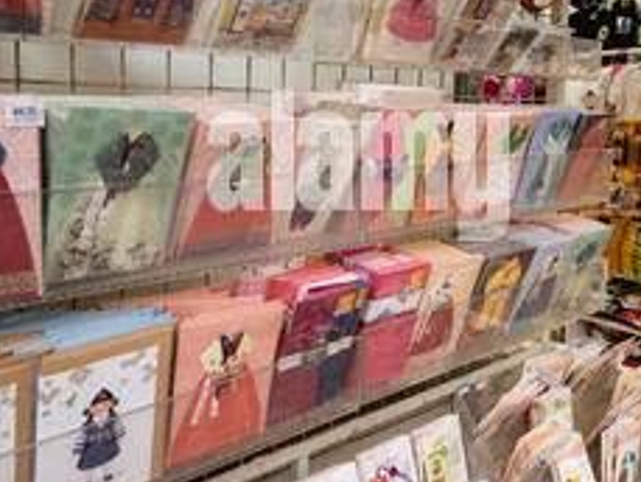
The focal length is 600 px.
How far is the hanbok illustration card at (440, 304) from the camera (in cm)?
130.7
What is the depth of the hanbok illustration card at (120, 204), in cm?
85.4
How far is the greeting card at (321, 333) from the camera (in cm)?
109.3
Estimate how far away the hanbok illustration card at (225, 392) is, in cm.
97.6
